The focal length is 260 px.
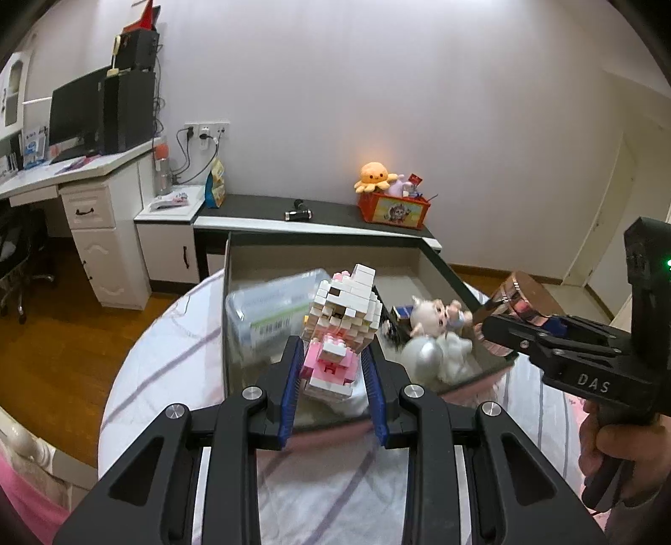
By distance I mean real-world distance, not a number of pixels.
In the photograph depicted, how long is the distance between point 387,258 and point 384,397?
31.4 cm

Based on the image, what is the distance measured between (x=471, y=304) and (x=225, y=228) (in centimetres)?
97.3

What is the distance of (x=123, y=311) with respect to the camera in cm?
97.4

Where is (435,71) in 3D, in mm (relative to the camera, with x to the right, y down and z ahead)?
(533, -1058, 992)

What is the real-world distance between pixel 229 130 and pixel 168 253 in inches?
26.06

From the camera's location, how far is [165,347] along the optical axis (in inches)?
8.28

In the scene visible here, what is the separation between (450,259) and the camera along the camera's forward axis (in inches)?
70.20

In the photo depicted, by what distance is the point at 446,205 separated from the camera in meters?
1.512

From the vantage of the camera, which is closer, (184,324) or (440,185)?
(184,324)

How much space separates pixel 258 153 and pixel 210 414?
1.329 meters

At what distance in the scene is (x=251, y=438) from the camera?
6.2cm

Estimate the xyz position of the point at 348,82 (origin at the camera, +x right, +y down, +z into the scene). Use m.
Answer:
(0.067, -0.921, 1.015)

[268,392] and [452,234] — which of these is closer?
[268,392]

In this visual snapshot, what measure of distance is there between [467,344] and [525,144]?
1.835 m

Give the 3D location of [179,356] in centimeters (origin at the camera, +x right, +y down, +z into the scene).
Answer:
(-14.9, 8.1, 20.8)

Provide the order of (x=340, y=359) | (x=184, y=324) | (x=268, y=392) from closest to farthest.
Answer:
(x=268, y=392), (x=340, y=359), (x=184, y=324)

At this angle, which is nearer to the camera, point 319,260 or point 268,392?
point 268,392

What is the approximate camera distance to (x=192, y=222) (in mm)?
970

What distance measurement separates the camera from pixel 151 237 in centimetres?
94.6

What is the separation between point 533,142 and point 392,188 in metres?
1.237

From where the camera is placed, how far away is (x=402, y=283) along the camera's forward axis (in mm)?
371

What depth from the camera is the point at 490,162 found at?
4.425ft

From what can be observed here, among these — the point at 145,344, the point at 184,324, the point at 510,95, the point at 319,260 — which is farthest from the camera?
the point at 510,95
